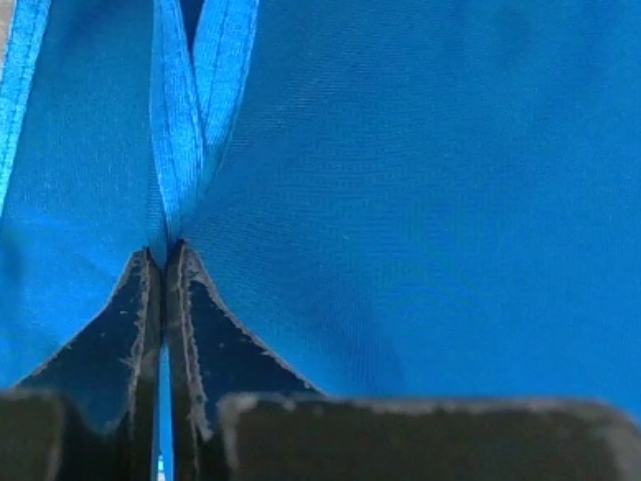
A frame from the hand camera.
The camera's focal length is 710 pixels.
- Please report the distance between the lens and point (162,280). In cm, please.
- Around 12.2 cm
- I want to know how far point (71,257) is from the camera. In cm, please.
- Around 21.0 cm
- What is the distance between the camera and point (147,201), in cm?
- Around 20.2 cm
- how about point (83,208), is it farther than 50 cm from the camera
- No
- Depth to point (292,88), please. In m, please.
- Around 0.188 m
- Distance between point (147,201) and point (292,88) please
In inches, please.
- Around 2.1 in
